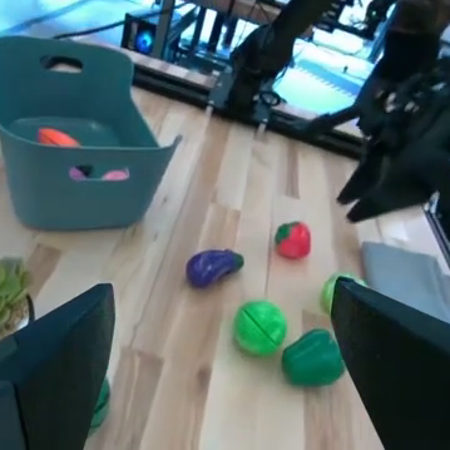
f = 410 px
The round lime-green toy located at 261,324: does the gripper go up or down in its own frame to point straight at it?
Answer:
The gripper should go down.
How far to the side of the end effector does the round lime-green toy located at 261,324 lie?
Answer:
About 60 mm right, I think.
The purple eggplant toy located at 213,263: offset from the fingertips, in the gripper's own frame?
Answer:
Shift 21 mm right, 127 mm down and 296 mm forward.
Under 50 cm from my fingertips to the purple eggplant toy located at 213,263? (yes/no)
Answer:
yes
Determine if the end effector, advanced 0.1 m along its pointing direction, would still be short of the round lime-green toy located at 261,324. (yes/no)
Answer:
yes
